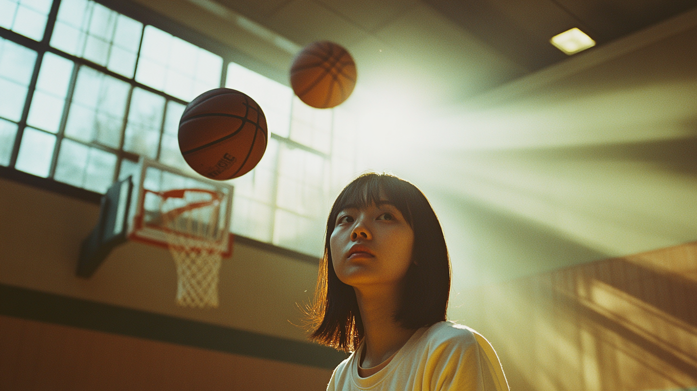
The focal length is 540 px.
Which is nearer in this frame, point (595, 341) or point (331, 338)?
point (331, 338)

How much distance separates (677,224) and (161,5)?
5.90 metres

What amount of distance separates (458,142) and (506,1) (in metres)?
2.22

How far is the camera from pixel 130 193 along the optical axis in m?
4.62

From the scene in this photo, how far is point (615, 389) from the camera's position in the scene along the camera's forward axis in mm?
5164

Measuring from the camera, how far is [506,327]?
6.31m

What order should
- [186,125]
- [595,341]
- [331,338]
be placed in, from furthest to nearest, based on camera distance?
[595,341] > [186,125] > [331,338]

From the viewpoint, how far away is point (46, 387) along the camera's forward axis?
14.5 feet

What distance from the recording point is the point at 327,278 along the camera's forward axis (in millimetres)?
1674

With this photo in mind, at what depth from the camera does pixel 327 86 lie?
4.22 m

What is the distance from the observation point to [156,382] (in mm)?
4996

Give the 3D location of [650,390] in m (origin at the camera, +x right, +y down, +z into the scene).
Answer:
(2.75, 1.78, 4.91)

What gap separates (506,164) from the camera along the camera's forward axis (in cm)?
686

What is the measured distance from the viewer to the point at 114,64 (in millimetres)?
5559

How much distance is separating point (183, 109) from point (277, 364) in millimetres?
2973

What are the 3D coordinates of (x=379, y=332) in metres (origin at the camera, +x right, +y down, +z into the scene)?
(0.08, 0.37, 1.44)

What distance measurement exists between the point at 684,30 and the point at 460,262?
363 centimetres

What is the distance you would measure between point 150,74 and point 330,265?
4.89 metres

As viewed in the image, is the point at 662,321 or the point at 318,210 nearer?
the point at 662,321

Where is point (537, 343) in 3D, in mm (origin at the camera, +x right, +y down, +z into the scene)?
(2081, 1629, 5930)

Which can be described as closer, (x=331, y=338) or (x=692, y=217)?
(x=331, y=338)

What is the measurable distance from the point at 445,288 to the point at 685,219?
188 inches

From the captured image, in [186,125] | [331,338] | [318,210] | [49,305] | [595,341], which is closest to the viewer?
[331,338]
